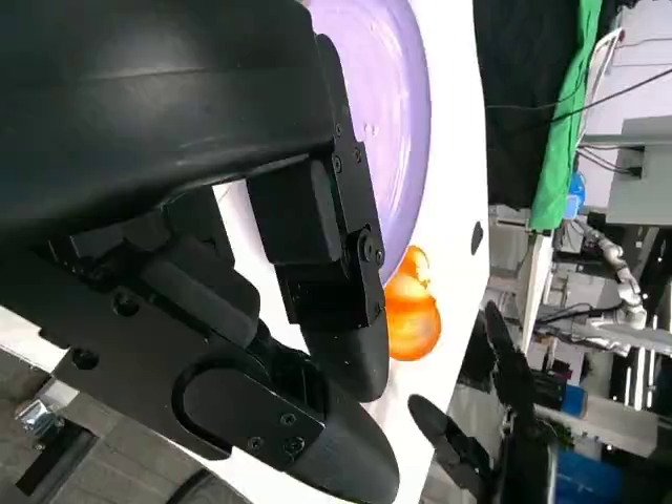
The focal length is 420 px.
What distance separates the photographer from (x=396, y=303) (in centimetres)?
33.7

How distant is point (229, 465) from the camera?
0.245m

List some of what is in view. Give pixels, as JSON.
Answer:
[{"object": "plate", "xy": [404, 95]}]

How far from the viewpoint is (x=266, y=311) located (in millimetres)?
243

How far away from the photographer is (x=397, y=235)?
0.306 metres

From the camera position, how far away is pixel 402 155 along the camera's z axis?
30.3 cm
